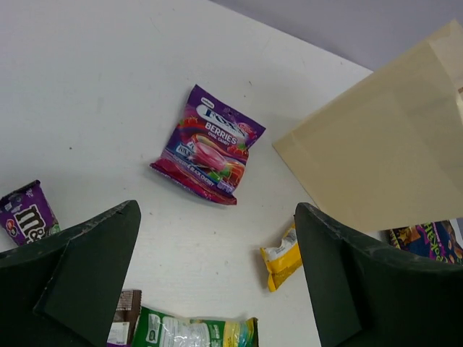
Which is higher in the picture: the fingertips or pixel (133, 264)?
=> The fingertips
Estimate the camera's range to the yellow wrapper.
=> 411 millimeters
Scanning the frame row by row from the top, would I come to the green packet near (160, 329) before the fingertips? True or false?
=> False
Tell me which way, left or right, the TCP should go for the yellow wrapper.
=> Right
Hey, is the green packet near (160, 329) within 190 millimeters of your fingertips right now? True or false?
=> False
